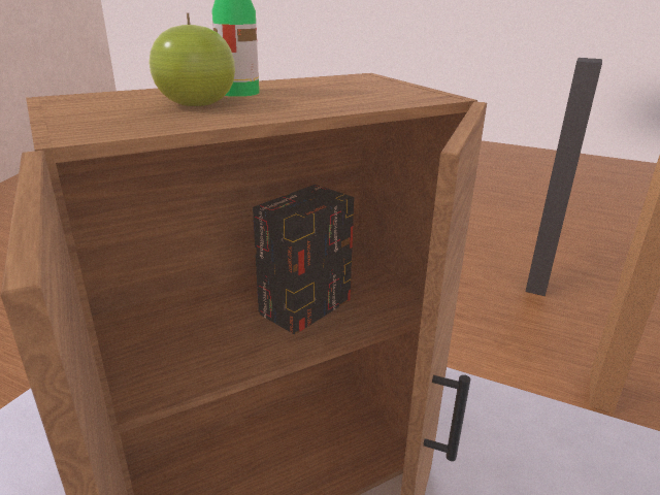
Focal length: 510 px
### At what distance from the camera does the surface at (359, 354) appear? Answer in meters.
0.905 m

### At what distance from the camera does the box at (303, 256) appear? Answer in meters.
0.591 m

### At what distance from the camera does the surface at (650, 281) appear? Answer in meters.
1.578 m

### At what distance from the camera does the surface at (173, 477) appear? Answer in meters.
0.762 m

